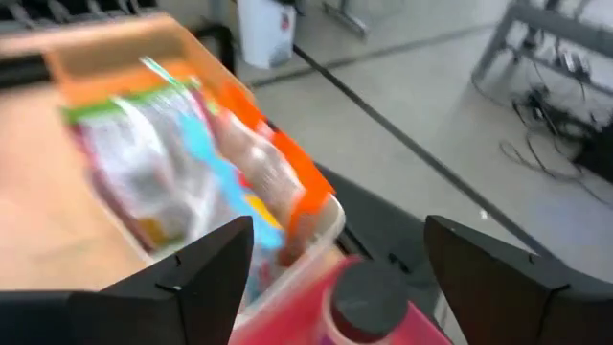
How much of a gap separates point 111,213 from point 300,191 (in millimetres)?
169

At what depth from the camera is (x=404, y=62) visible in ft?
7.717

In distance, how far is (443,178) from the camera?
1550mm

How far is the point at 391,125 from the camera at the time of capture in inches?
71.29

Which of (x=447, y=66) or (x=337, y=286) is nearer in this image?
(x=337, y=286)

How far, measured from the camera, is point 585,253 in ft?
4.336

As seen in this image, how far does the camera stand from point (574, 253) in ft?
4.321

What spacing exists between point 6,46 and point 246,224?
648mm

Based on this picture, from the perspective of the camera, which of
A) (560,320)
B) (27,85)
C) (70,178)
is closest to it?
(560,320)

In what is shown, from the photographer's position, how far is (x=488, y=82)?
2250mm

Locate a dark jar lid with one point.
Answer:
[367, 296]

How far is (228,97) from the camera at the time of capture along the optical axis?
24.3 centimetres

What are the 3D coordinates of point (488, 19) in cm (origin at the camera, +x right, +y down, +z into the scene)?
(184.8, -157.1, 311.1)

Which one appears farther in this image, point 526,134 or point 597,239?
point 526,134

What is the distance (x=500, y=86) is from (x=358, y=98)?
44.24 inches

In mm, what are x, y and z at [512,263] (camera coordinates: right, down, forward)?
(46, 20, 68)

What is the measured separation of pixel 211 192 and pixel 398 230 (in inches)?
25.48

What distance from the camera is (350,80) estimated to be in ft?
6.913
